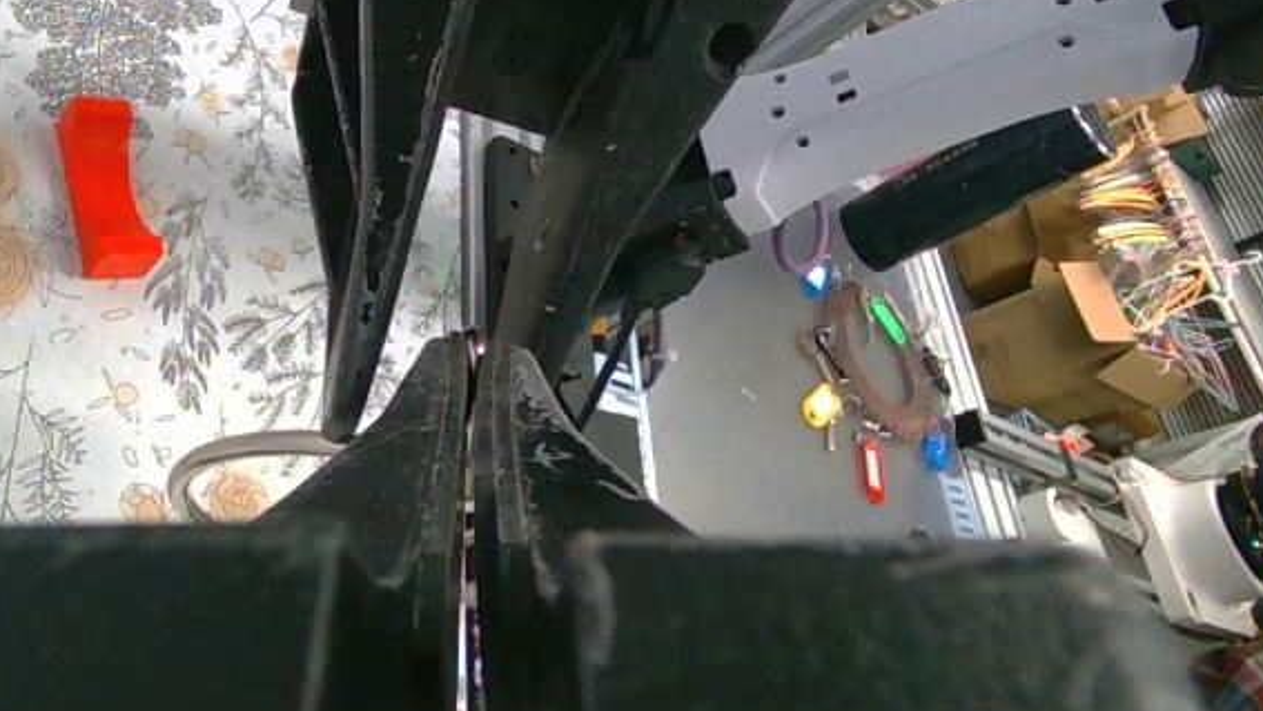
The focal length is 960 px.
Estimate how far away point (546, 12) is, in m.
0.178
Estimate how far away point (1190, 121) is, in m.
3.347
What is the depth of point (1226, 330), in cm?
306.2
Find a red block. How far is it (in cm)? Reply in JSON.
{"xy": [121, 248], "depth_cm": 38.9}
